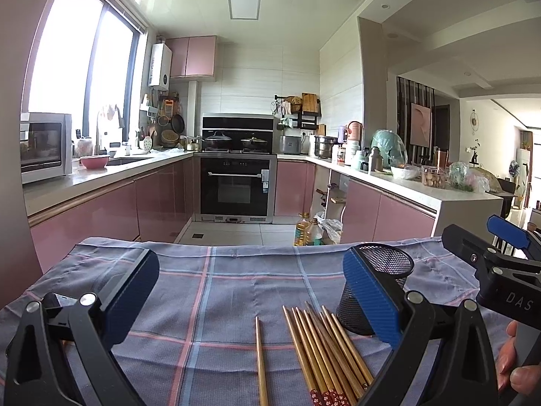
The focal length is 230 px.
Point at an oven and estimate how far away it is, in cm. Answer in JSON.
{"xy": [237, 190], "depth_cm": 253.7}
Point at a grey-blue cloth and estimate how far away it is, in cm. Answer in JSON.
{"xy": [187, 352], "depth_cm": 19.8}
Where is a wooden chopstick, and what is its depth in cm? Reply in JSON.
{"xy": [351, 347], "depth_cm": 20.3}
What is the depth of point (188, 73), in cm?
253.2
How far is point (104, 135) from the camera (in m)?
1.43
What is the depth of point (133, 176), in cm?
109.5
